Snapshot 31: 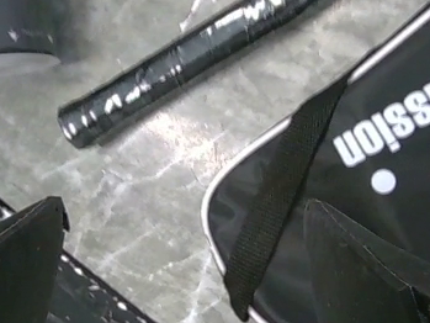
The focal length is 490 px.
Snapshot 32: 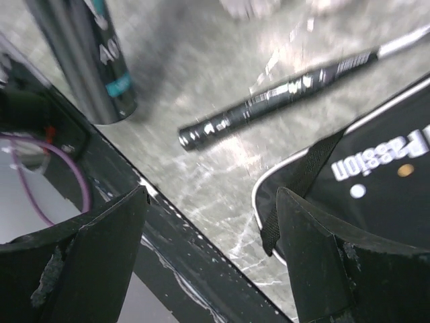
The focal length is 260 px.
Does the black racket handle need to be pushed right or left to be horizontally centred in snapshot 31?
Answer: right
